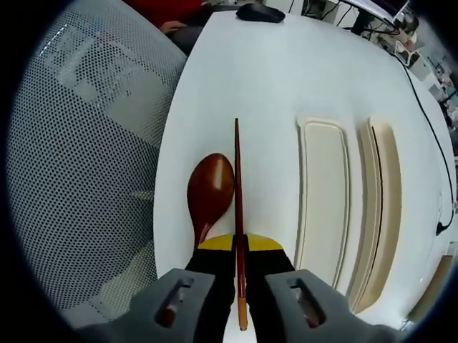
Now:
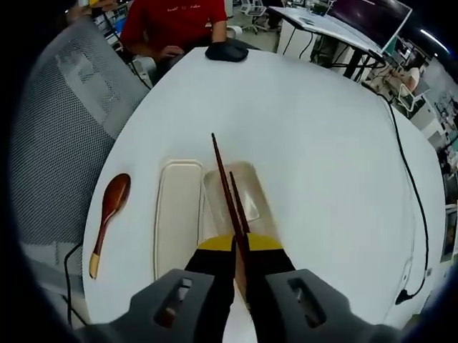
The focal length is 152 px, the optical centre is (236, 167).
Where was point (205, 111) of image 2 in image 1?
[285, 68]
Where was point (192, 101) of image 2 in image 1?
[260, 58]
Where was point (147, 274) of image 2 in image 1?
hidden
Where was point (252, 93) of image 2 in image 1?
[315, 53]
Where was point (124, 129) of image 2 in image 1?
[174, 100]
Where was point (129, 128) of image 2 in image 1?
[184, 96]
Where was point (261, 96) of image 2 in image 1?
[323, 55]
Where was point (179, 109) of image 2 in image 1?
[252, 67]
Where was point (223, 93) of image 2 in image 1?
[290, 52]
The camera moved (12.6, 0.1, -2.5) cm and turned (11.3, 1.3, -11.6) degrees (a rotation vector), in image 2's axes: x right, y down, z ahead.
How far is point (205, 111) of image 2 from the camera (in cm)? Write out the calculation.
In image 1: (285, 68)
Lens distortion: too large to triangulate
Estimated depth ≈ 20.7 cm
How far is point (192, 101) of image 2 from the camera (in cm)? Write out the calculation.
In image 1: (260, 58)
Lens distortion: too large to triangulate
Estimated depth ≈ 21.7 cm
